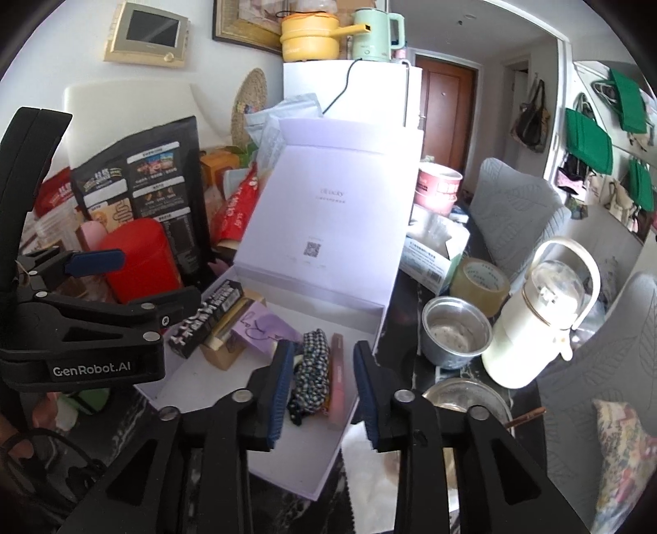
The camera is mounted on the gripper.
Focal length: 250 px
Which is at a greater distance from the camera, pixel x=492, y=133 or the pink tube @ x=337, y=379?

Pixel x=492, y=133.

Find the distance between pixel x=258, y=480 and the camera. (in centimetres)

18.4cm.

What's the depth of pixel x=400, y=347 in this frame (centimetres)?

31.8cm.

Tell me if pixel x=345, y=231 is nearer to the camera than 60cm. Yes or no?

Yes.

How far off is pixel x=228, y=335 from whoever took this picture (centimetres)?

26.9cm.

